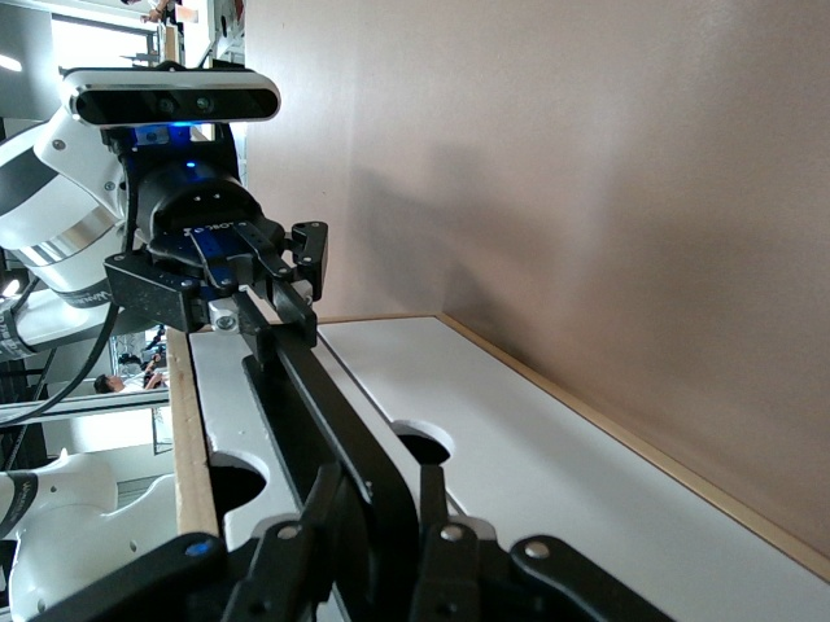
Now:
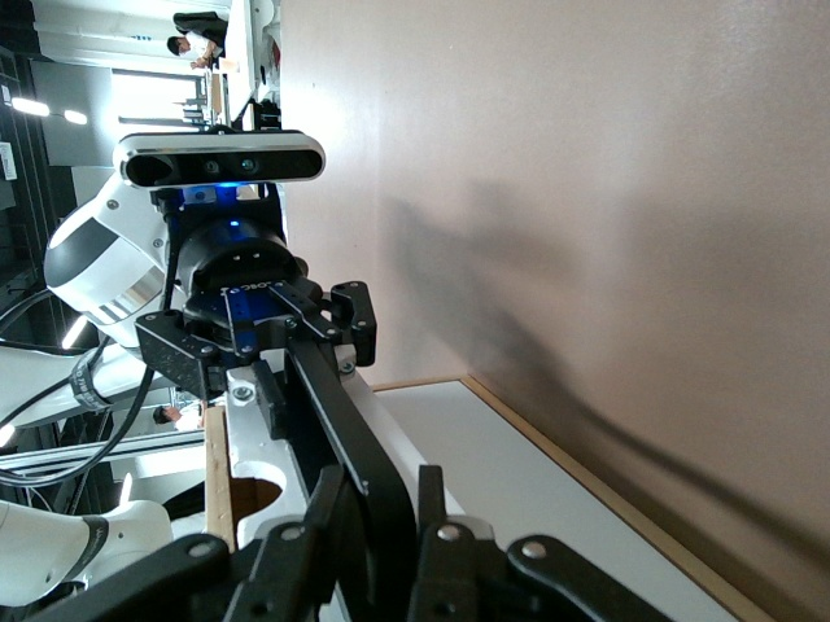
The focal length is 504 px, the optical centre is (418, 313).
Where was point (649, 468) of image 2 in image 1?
[641, 382]
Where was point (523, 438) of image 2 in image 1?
[504, 366]
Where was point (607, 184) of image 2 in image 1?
[612, 87]
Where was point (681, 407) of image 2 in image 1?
[681, 313]
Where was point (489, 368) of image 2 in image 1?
[468, 302]
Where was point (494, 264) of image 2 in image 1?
[479, 191]
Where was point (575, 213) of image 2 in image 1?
[574, 123]
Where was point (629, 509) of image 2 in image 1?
[617, 427]
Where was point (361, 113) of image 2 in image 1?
[335, 49]
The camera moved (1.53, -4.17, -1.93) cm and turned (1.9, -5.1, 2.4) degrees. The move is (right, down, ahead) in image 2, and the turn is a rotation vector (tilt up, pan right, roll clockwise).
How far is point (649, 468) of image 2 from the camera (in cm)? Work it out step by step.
Match in image 1: (641, 382)
Lens distortion: small
Without the rotation = (641, 382) rotated by (-1.9, 5.1, -2.4) degrees = (702, 392)
Shift in y = 392 − 468 = -76 px
Pixels from centre = 392 − 313 = 79 px
Depth = (focal length × move down − pixels from centre × move ahead) ÷ shift = (504 × (-4.17) − 79 × (-1.93)) ÷ (-76) = (-2101.68 − (-152.47)) ÷ (-76) = -1949.21 ÷ (-76) = 25.6 cm
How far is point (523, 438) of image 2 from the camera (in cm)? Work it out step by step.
Match in image 1: (504, 366)
Lens distortion: small
Without the rotation = (504, 366) rotated by (-1.9, 5.1, -2.4) degrees = (554, 379)
Shift in y = 379 − 438 = -59 px
Pixels from centre = 379 − 313 = 66 px
Depth = (focal length × move down − pixels from centre × move ahead) ÷ shift = (504 × (-4.17) − 66 × (-1.93)) ÷ (-59) = (-2101.68 − (-127.38)) ÷ (-59) = -1974.3 ÷ (-59) = 33.5 cm
